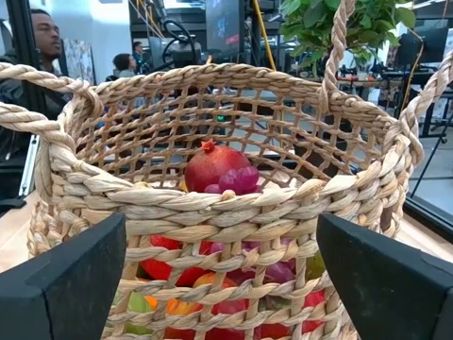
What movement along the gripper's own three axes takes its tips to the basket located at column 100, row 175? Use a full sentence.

The end effector reaches the basket located at column 100, row 175 with its fingertips after moving 5.6 cm to the left, 0.4 cm up and 3.9 cm forward.

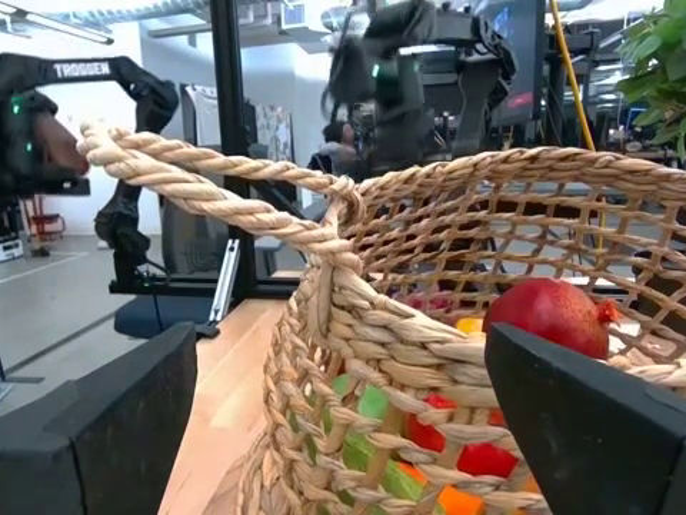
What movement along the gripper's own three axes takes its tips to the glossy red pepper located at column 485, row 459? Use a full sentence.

The end effector reaches the glossy red pepper located at column 485, row 459 with its fingertips after moving 5.2 cm to the right, 6.4 cm down and 2.9 cm forward.

